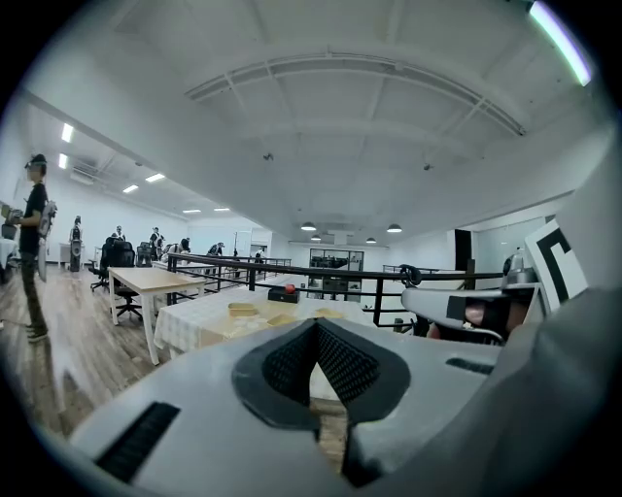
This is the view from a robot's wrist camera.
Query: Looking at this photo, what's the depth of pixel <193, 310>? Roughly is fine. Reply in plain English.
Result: The z-distance from the camera to pixel <193, 310> is 2 ft.
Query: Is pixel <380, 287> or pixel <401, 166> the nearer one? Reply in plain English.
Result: Between pixel <380, 287> and pixel <401, 166>, the one closer to the camera is pixel <380, 287>.
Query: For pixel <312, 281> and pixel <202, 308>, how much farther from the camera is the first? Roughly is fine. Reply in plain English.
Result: Measured from the camera, pixel <312, 281> sits behind pixel <202, 308> by 25 ft.
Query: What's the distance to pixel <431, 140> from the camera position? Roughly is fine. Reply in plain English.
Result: The distance between the camera and pixel <431, 140> comes out to 7 ft.
